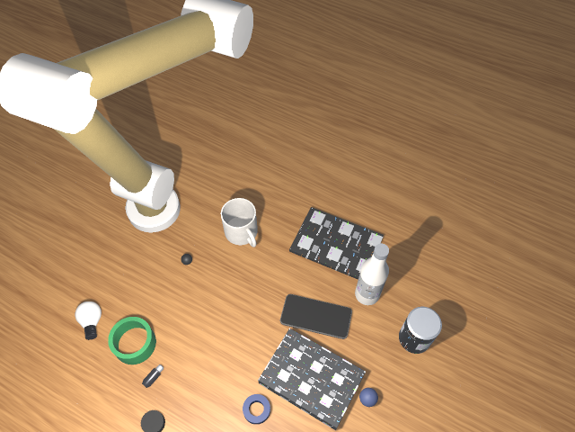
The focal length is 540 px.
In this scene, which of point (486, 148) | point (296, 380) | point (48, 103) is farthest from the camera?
point (486, 148)

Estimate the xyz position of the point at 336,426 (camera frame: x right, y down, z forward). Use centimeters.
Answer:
(10.2, 43.5, 111.2)

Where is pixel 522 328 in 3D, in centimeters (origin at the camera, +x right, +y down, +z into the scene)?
(54.8, 26.3, 125.1)

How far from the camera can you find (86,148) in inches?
39.79

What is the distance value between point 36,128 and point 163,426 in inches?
37.15

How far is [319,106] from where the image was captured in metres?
1.60

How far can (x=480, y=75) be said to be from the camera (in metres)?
1.67

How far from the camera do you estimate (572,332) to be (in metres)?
1.25

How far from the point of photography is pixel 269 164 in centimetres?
149.3

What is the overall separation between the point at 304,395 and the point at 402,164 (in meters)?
0.69

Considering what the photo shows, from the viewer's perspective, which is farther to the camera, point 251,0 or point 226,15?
point 251,0

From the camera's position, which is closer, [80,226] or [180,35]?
[180,35]

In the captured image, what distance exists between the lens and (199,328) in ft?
4.11

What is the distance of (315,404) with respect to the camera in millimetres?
1134

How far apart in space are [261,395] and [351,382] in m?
0.20

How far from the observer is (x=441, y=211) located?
55.66 inches

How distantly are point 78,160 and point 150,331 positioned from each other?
582 mm

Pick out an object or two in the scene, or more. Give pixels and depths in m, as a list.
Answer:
- book (334,242): 1.356 m
- box (312,378): 1.162 m
